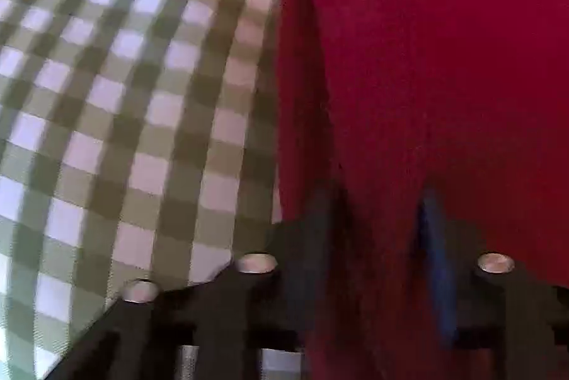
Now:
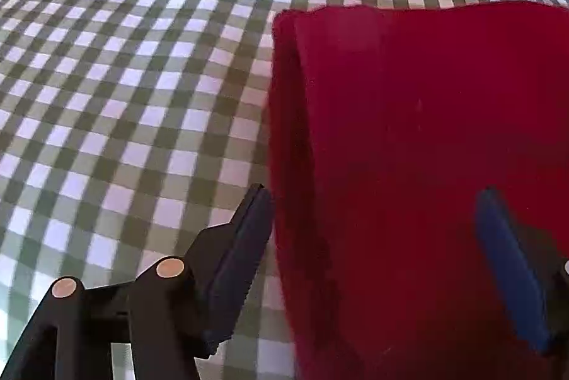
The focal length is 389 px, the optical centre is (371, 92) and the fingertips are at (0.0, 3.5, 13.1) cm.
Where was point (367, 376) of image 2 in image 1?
[401, 376]
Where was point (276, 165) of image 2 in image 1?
[284, 123]
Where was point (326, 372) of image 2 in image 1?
[350, 376]
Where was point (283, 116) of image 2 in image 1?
[292, 66]
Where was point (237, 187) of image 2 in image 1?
[234, 145]
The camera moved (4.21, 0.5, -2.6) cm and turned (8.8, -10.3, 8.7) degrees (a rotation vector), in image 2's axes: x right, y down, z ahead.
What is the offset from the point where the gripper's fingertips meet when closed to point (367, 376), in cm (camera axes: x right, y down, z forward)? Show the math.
Match in image 1: (401, 376)
Lens distortion: too large to triangulate
Depth by eye ≈ 11.7 cm
Right of the camera ≈ -0.2 cm
Down from the camera ≈ 10.6 cm
From the fingertips = (right, down, depth) − fingertips = (-0.2, 10.6, 11.7) − (0.0, 3.5, 13.1) = (-0.2, 7.1, -1.4) cm
Is that point where the fingertips would close? no
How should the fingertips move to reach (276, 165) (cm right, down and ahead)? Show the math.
Match in image 1: (284, 123)
Lens distortion: small
With the camera's turn undone = (284, 123) rotated by (-8.8, 10.3, -8.7) degrees = (364, 191)
Disparity in x = 364 − 276 = 88 px
Pixels from centre = 364 − 371 = -7 px
Depth = (focal length × move right − pixels from centre × move ahead) / disparity = (389 × 4.21 − (-7) × (-2.6)) / 88 = (1637.69 − 18.2) / 88 = 1619.49 / 88 = 18.4 cm
Right of the camera ≈ -4.7 cm
Down from the camera ≈ 3.5 cm
From the fingertips = (right, down, depth) − fingertips = (-4.7, 3.5, 18.4) − (0.0, 3.5, 13.1) = (-4.7, 0.0, 5.3) cm
Is that point where the fingertips would close? no
